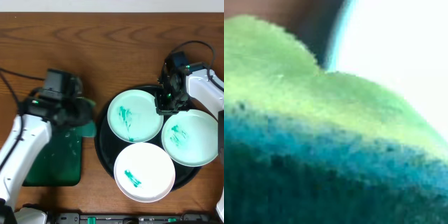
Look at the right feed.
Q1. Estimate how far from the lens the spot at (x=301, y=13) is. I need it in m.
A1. Its depth is about 0.210 metres.

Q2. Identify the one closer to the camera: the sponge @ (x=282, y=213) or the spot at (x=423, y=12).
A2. I'd say the sponge @ (x=282, y=213).

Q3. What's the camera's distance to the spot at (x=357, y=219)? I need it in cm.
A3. Roughly 6.3 centimetres.

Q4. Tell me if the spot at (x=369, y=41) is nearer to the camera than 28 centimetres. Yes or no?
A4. yes

